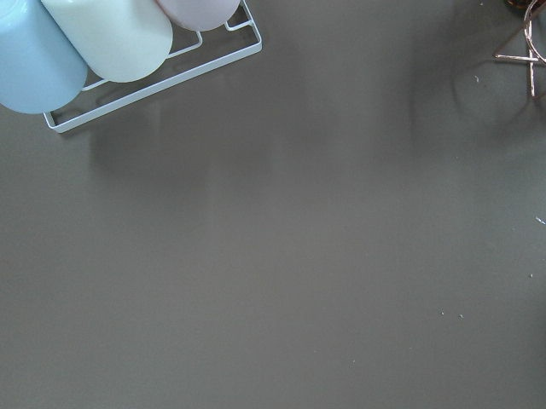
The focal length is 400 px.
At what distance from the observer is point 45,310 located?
0.377 m

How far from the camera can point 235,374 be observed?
37.0cm

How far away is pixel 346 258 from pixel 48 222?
294 mm

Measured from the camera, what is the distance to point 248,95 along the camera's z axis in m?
0.408

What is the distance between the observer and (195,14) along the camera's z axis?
0.999 ft

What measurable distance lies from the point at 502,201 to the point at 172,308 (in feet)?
1.114

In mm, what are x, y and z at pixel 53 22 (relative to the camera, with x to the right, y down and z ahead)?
(-153, -128, 274)

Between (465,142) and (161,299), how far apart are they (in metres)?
0.339

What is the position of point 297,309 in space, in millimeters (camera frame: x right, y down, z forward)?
(23, 98, 379)

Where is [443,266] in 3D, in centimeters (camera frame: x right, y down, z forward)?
(16.5, 5.8, 38.6)

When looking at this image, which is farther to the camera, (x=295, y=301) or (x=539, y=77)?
(x=539, y=77)

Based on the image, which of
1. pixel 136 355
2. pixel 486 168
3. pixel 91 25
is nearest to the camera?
pixel 91 25

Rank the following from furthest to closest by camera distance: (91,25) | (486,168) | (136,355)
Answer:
(486,168)
(136,355)
(91,25)

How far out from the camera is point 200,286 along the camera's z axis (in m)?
0.382

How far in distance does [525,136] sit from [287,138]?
0.796 feet

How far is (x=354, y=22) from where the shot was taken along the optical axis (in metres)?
0.419

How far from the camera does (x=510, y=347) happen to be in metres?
0.376

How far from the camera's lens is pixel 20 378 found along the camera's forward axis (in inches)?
14.48

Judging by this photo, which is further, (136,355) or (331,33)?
(331,33)

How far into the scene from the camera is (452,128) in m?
0.404

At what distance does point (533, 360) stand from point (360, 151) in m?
0.258

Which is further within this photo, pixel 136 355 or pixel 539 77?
pixel 539 77

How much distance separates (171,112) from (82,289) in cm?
19.4
